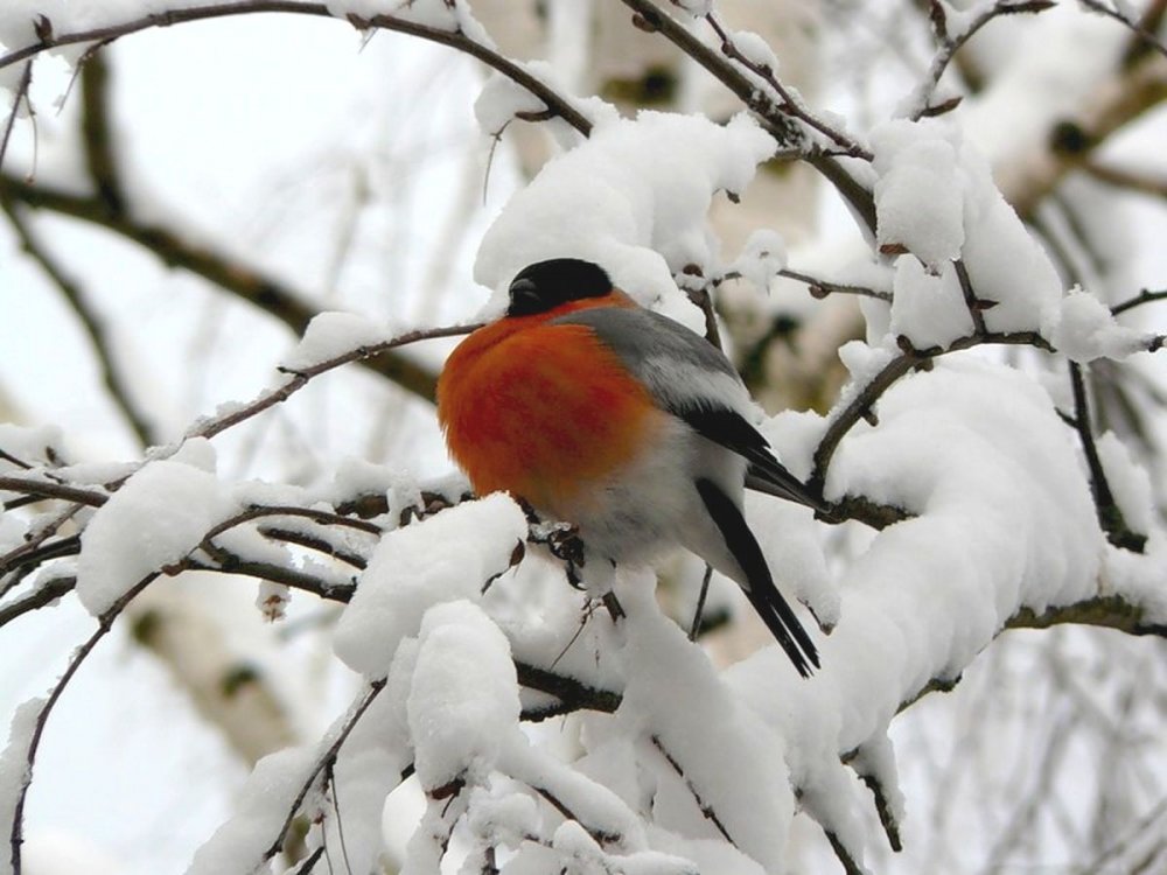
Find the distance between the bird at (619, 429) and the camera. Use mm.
Around 655mm.
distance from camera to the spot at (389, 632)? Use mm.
471mm.
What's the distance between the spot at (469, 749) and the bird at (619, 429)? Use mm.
My estimate is 228mm.
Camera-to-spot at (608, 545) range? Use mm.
645mm.
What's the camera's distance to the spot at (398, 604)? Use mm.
469mm from the camera.
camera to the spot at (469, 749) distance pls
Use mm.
It's roughly 439mm from the lens.
